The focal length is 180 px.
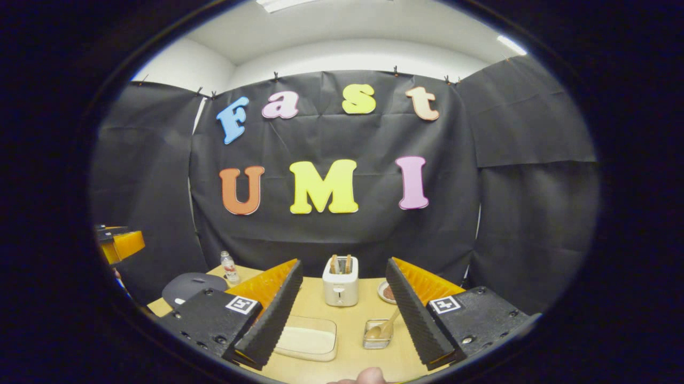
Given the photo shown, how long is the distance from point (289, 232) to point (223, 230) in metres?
0.460

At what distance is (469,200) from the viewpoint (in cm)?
83.5

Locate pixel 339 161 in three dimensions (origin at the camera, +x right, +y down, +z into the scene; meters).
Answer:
(-0.021, -0.205, 0.915)

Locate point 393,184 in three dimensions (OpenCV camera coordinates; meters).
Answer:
(0.269, -0.067, 0.887)

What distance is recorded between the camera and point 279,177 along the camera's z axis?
900 millimetres

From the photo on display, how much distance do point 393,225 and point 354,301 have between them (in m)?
0.490

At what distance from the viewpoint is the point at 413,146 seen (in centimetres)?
89.3

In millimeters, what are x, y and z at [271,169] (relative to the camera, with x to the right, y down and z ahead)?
(-403, -163, 900)

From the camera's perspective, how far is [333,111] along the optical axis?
913mm

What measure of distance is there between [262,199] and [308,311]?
0.699 metres

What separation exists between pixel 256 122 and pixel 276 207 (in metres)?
0.624

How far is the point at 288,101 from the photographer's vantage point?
0.905m

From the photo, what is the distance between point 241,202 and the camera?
2.922 ft

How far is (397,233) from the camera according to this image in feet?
2.858

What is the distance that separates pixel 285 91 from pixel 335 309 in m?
1.388

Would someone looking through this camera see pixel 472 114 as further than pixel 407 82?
No

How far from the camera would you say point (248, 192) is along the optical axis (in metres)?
0.898

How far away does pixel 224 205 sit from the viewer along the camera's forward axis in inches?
34.43

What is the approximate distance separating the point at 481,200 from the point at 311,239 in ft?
3.436
